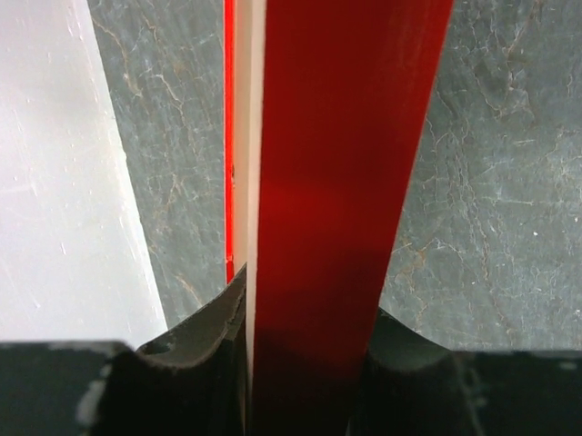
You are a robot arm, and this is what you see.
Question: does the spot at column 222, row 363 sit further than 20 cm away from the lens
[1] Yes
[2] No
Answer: [2]

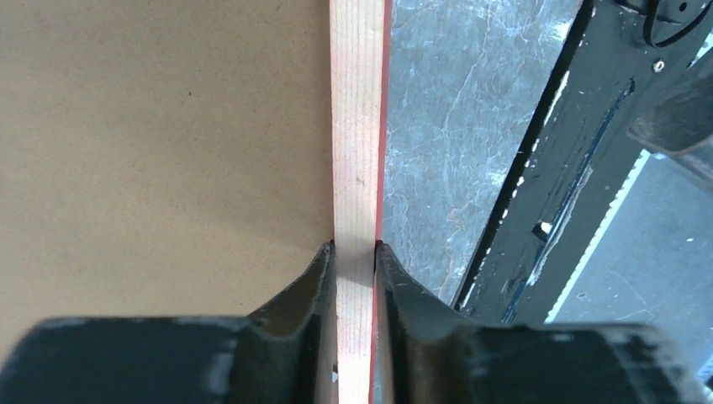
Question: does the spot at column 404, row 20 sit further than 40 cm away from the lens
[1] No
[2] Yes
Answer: [1]

